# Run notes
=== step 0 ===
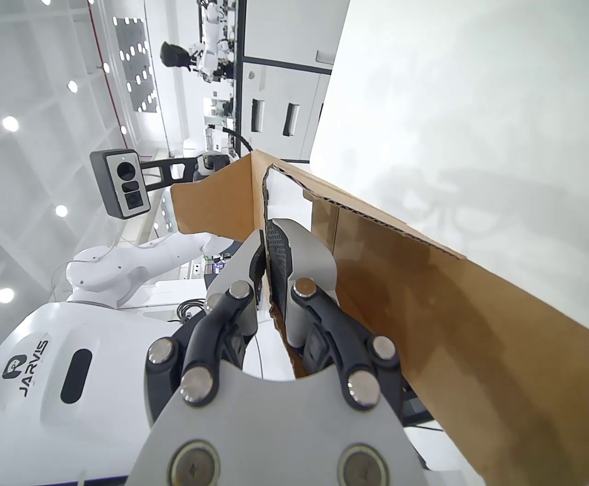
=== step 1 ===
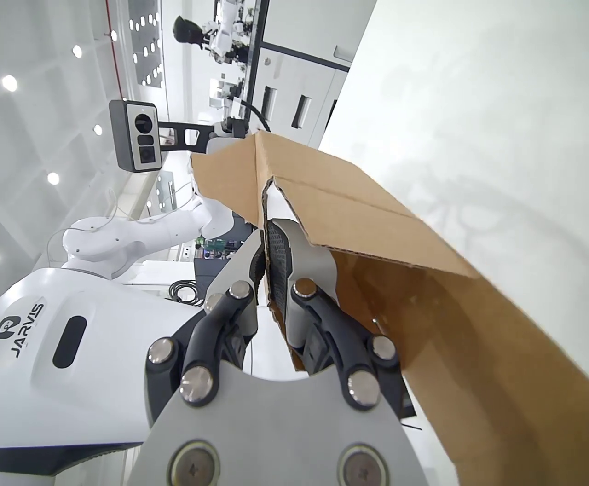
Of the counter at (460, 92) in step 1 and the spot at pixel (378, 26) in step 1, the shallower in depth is the counter at (460, 92) in step 1.
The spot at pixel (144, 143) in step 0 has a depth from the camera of 608 cm.
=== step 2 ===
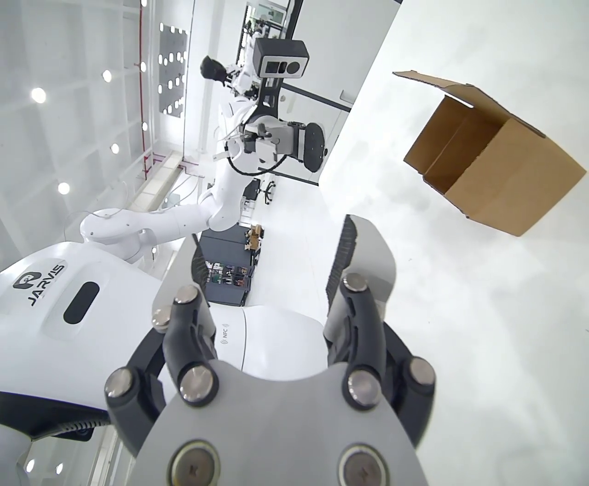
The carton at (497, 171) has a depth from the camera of 16 cm.
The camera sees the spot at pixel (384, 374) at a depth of 6 cm.
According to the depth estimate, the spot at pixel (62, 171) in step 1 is 411 cm from the camera.
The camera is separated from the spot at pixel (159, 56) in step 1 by 489 cm.
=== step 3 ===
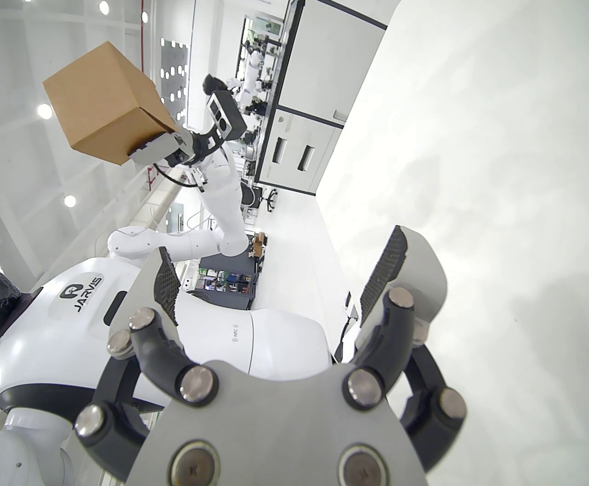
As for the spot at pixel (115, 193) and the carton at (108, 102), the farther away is the spot at pixel (115, 193).
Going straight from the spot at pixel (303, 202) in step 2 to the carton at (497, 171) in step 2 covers 277 cm.
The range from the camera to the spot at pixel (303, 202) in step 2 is 289 cm.
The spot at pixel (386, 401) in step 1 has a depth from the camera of 5 cm.
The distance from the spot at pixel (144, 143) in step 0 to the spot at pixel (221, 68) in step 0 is 585 cm.
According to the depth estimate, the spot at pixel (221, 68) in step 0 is 160 cm from the camera.
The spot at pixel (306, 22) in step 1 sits 60 cm from the camera.
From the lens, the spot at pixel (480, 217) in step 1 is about 22 cm away.
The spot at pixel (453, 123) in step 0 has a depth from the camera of 23 cm.
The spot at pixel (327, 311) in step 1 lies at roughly 8 cm from the camera.
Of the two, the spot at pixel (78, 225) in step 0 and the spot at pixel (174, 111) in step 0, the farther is the spot at pixel (174, 111) in step 0.
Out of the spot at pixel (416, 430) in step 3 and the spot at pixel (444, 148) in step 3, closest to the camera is the spot at pixel (416, 430) in step 3.
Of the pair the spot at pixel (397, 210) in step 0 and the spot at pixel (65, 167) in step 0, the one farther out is the spot at pixel (65, 167) in step 0.
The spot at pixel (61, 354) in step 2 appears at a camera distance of 26 cm.
